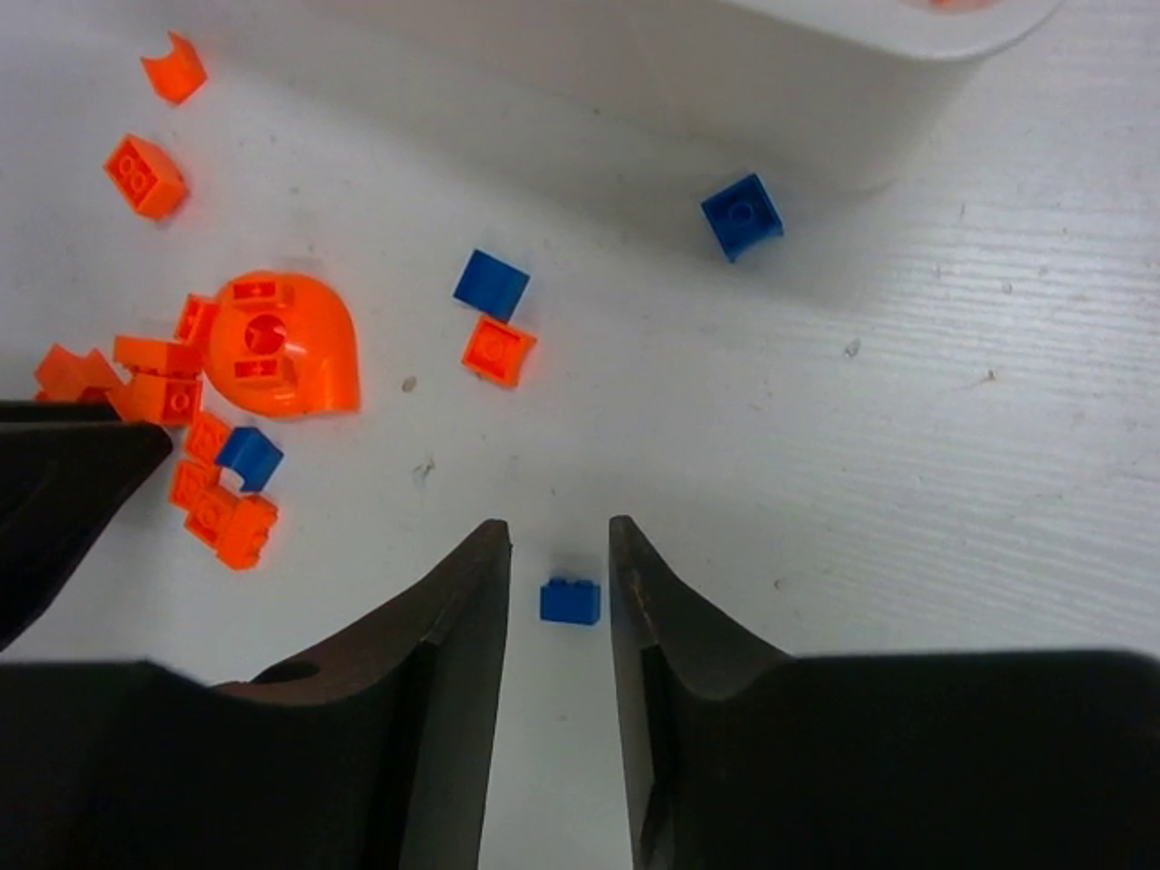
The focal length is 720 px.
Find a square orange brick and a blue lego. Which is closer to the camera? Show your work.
Square orange brick: at (497, 348), depth ≈ 20.6 cm
Blue lego: at (744, 216), depth ≈ 18.4 cm
Comparison: 18.4 < 20.6
Closer to the camera: blue lego
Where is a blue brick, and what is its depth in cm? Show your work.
Pixel: (247, 454)
Opposite edges: (227, 439), (269, 478)
Span in the image = √((269 − 227)² + (478 − 439)²) = 57 px
Real span ≈ 1.9 cm
Depth = focal length × real span ÷ span in the image = 720 × 1.9 ÷ 57 = 24.0 cm
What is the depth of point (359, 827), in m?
0.06
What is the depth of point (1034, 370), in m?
0.17
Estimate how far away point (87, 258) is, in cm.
26.6
